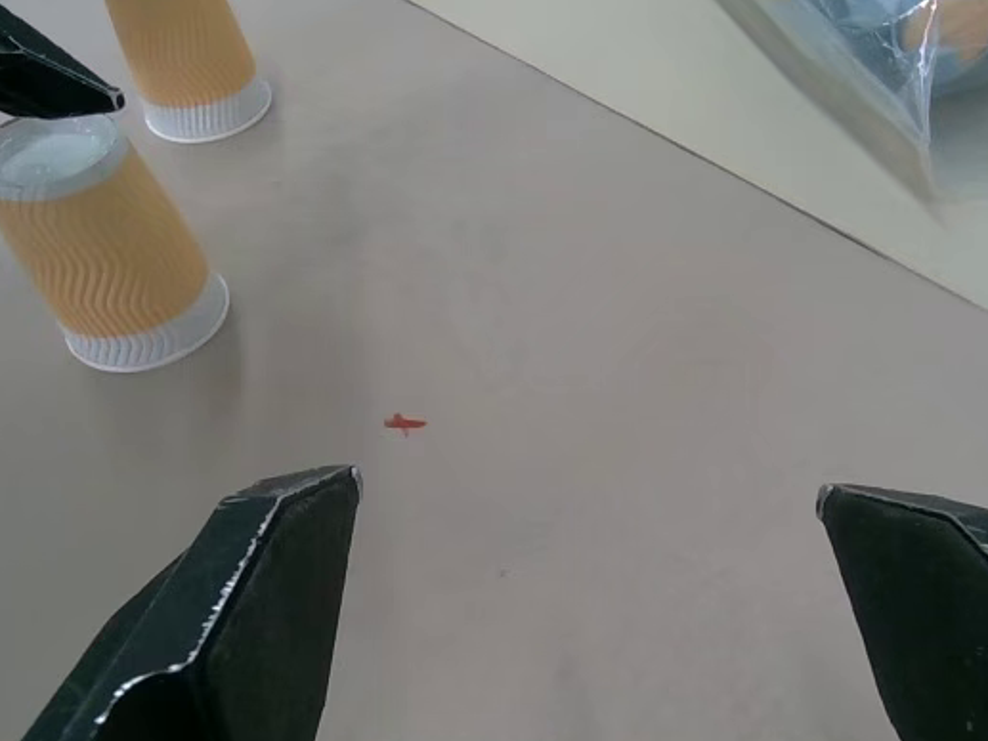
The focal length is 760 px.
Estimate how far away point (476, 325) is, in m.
0.34
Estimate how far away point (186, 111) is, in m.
0.41
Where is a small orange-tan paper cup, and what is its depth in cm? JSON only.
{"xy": [115, 260], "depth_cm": 28.9}
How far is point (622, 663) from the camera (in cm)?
24.6
